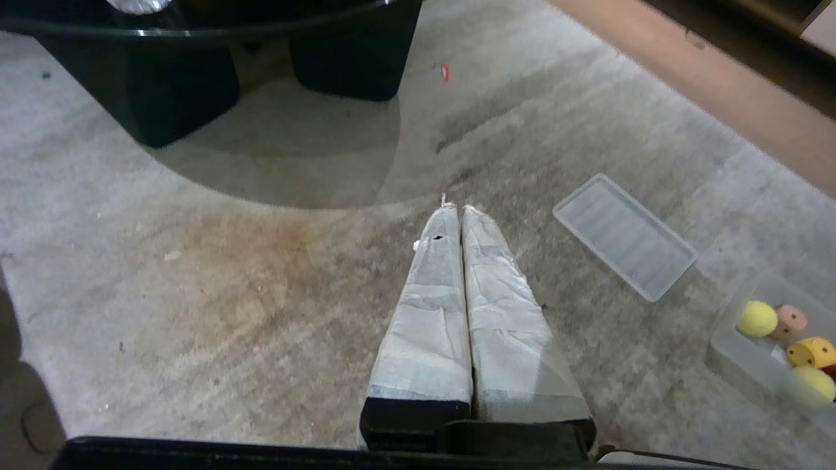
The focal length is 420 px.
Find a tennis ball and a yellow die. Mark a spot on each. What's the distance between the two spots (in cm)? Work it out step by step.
Tennis ball: pixel (759, 322), depth ≈ 74.3 cm
Yellow die: pixel (811, 353), depth ≈ 72.7 cm
Difference in the image plane ≈ 9.2 cm
Depth difference = 74.3 − 72.7 = 1.6 cm
Total distance = √(difference in the image plane² + depth difference²) = √(9.2² + 1.6²) = 9.3 cm
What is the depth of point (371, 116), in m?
0.973
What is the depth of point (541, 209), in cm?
88.5
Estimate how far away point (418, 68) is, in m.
1.081
